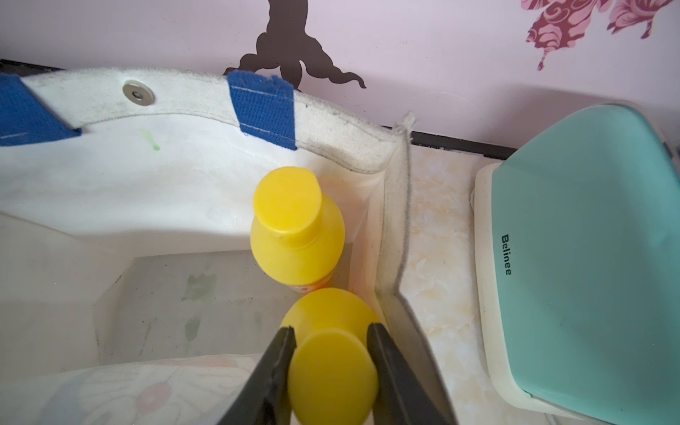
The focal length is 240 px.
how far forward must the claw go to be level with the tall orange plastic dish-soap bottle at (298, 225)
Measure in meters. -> 0.017 meters.
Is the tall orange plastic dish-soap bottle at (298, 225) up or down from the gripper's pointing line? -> Up.
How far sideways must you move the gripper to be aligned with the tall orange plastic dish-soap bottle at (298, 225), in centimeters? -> 1.4 centimeters left.
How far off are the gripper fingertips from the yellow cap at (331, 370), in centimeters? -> 2.4 centimeters.
